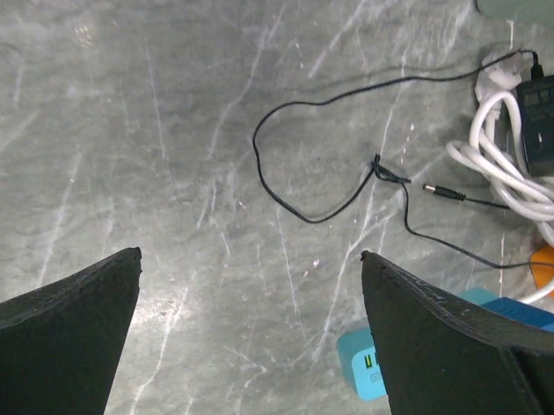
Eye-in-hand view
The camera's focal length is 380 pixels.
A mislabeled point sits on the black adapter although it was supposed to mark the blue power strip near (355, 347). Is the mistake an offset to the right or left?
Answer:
Right.
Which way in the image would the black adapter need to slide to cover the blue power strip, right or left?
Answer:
Left.
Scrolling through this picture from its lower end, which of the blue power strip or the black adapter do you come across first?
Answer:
The blue power strip.
